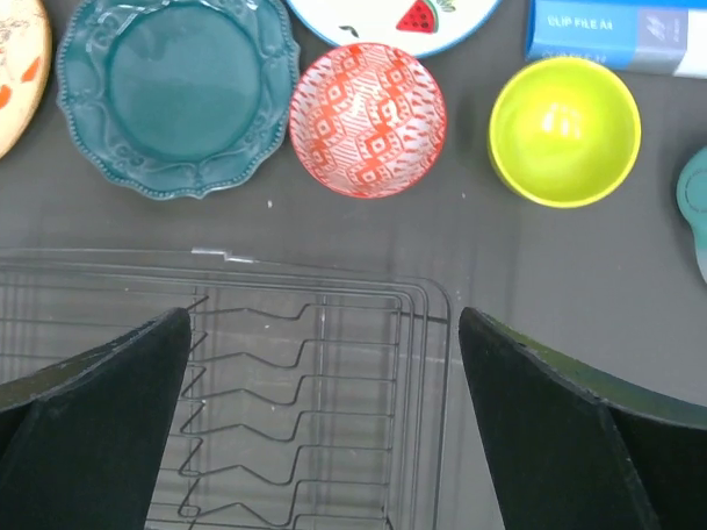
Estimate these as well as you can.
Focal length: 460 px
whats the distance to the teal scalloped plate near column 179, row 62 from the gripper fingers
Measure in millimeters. 334 millimeters
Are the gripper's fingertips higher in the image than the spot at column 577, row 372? yes
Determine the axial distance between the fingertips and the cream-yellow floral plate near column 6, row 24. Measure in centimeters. 32.3 centimeters
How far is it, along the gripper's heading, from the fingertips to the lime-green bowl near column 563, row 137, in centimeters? 22.9 centimeters
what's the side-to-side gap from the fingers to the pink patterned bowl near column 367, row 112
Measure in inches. 1.2 inches right
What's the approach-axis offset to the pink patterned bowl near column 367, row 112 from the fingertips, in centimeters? 23.4 centimeters
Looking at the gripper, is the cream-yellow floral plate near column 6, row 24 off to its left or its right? left
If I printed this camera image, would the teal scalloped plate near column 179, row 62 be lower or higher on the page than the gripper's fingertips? higher
